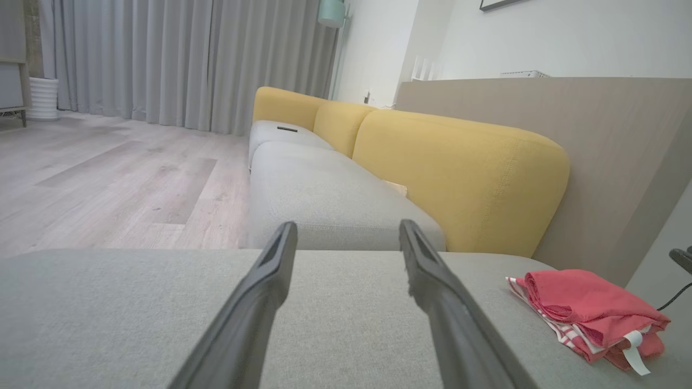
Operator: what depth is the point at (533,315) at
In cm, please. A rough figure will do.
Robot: 40 cm
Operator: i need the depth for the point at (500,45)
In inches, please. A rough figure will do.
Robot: 57 in
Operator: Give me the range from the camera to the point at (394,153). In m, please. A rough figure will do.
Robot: 1.25 m
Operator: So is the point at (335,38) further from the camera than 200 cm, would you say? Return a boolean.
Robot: true
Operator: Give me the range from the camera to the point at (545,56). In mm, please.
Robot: 1198 mm
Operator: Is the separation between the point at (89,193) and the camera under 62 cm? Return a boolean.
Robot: false
